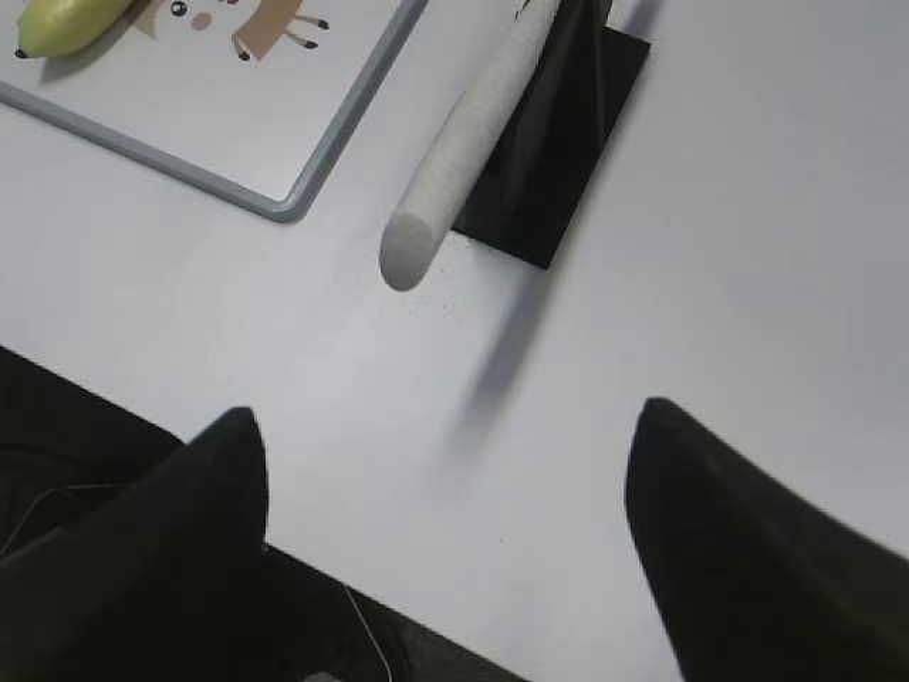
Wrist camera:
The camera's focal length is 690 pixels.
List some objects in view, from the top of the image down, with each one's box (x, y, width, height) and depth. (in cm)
- white cylindrical stick: [379, 0, 181, 291], 22.1 cm
- white tray: [0, 0, 426, 222], 39.2 cm
- black rectangular plate: [453, 1, 198, 268], 37.7 cm

